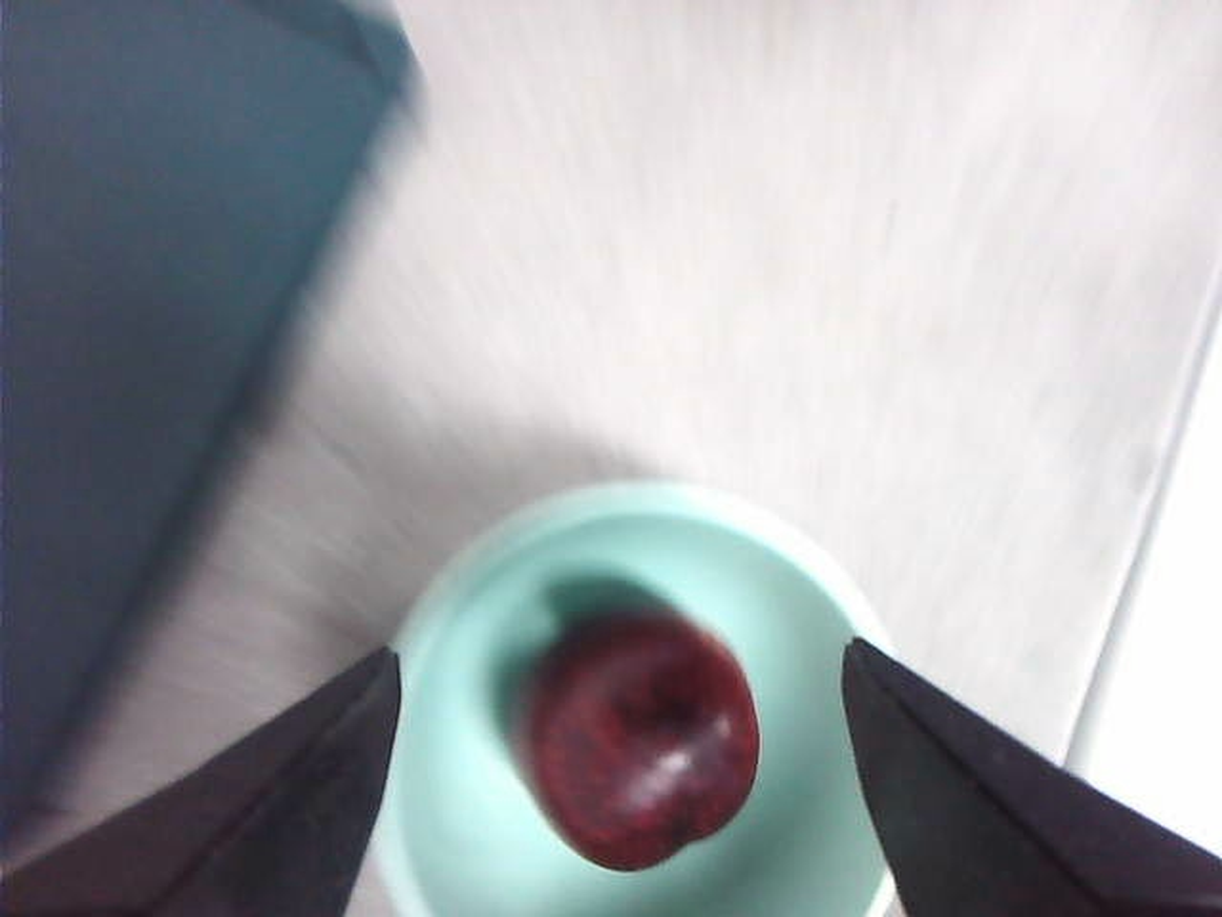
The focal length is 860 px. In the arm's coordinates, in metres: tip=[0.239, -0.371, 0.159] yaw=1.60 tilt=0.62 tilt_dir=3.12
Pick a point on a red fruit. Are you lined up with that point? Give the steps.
Red fruit: pixel (638, 730)
Spot straight below the gripper: (620, 675)
Offset right in the image ≈ 0.004 m
Offset up in the image ≈ -0.012 m
Image right, in the arm's axes = (cos(yaw), sin(yaw)) = (cos(1.60), sin(1.60)) = (-0.029, 1.000)
Image up, in the arm's axes = (-sin(yaw), cos(yaw)) = (-1.000, -0.029)
Move = offset right × image right + offset up × image up = 0.004 × (-0.029, 1.000) + (-0.012) × (-1.000, -0.029) = (0.012, 0.004) m
Goal = tip + move = (0.239, -0.371) + (0.012, 0.004) = (0.251, -0.367) m
Length of the move = √(0.012² + 0.004²) = 0.013 m
Lined up (within 0.02 m)? 0.013 < 0.02, so yes
